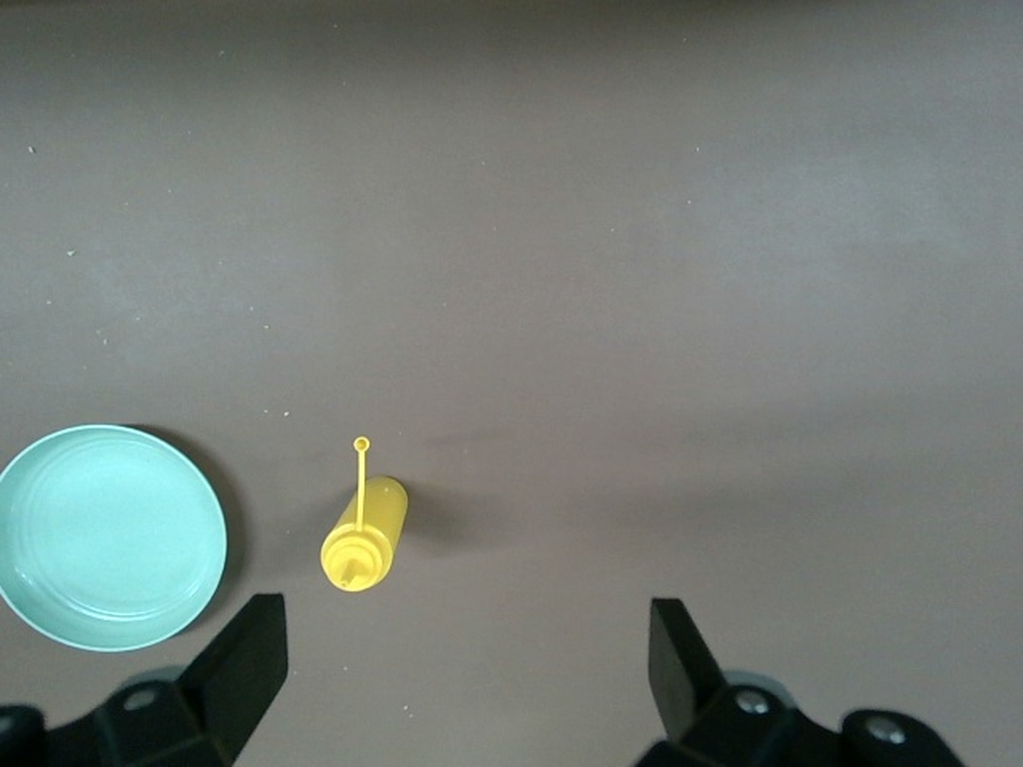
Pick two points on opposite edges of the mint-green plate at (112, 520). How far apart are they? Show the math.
Real span ≈ 19.8 cm
Opposite edges: (113, 425), (113, 651)
Apparent span = 651 - 425 = 226 px
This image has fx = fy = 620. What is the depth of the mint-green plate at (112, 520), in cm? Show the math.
Depth = focal length × real span / apparent span = 620 × 19.8 / 226 = 54.3 cm
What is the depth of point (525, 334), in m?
0.546
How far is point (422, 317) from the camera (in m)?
0.540
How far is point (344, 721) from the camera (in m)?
0.574
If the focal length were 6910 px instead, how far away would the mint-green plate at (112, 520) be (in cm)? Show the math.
Depth = focal length × real span / apparent span = 6910 × 19.8 / 226 = 605.4 cm
